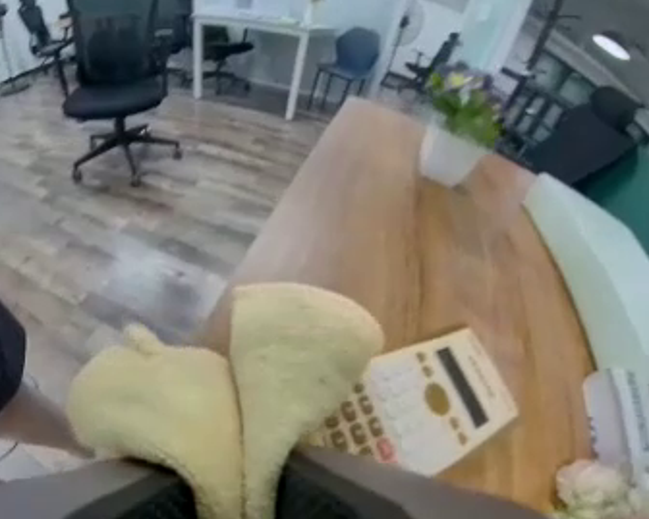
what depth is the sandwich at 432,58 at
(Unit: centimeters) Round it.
I can't see the sandwich here.
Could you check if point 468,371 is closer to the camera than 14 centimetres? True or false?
False.
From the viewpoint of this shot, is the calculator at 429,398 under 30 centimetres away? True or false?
True.
